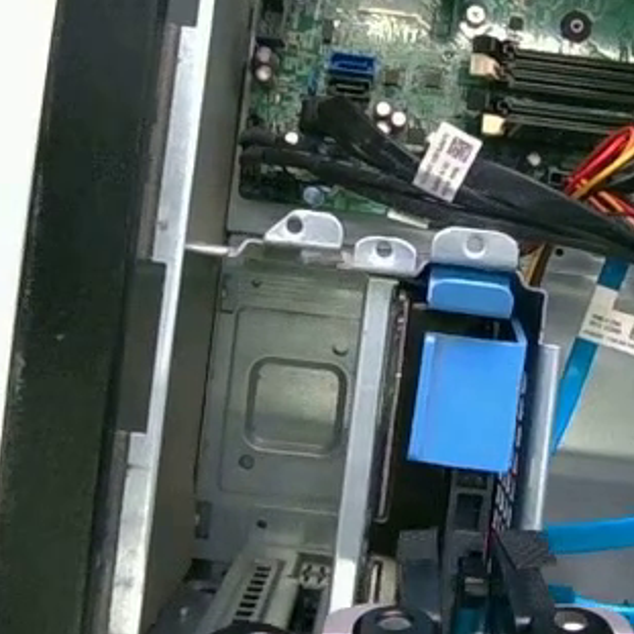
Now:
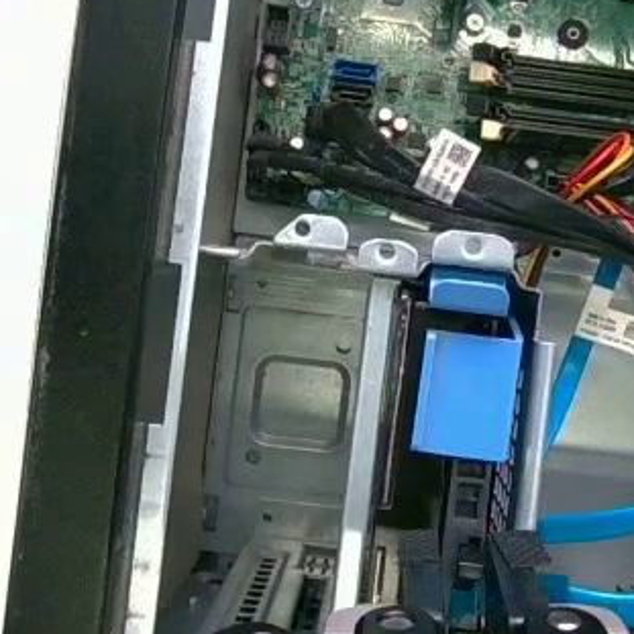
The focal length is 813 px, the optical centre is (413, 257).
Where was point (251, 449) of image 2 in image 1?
[245, 454]
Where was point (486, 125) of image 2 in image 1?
[487, 120]
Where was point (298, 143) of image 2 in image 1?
[293, 138]
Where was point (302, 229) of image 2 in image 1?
[294, 226]
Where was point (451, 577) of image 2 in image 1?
[452, 593]
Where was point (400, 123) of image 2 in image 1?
[398, 118]
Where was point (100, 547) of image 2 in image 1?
[79, 564]
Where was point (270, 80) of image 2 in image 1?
[264, 73]
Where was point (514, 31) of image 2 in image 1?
[516, 23]
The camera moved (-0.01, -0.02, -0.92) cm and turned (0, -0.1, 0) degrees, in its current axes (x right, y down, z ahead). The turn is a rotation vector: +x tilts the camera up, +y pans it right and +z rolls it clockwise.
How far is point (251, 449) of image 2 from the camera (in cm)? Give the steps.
Match in image 1: (245, 454)
Lens distortion: small
With the camera's turn undone = (245, 454) rotated by (0, 0.1, 0) degrees = (246, 454)
Shift in x = 246 - 251 = -5 px, too small to triangulate
Estimated depth ≈ 32.4 cm
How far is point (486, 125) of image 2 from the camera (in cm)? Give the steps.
Match in image 1: (487, 120)
Lens distortion: small
With the camera's turn undone = (487, 120) rotated by (0, 0.1, 0) degrees = (488, 120)
Shift in y = 120 - 125 = -5 px, too small to triangulate
Estimated depth ≈ 29.6 cm
